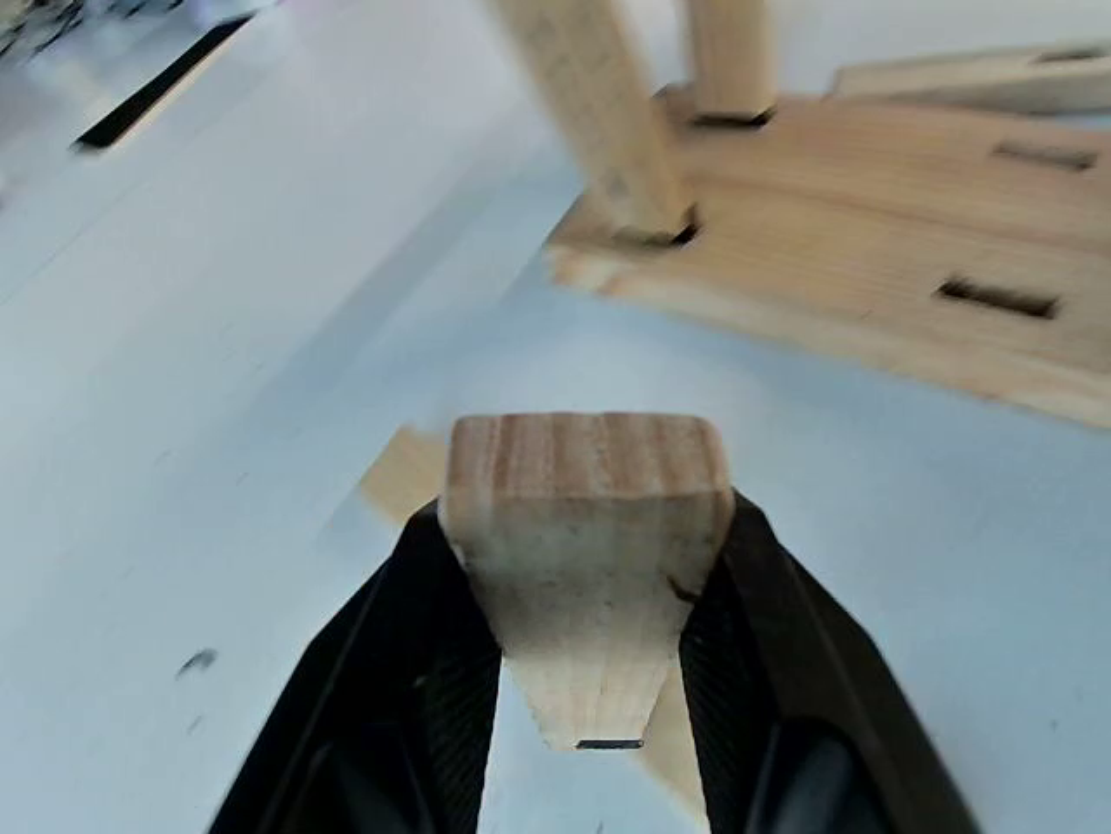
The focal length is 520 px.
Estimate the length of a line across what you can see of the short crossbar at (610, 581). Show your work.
True span: about 3.1 cm
Edge pixels: (470, 579), (706, 583)
Span in pixels = sqrt((706 - 470)^2 + (583 - 579)^2) = 236 px
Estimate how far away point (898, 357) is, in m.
0.20
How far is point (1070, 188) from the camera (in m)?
0.20
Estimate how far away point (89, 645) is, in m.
0.22
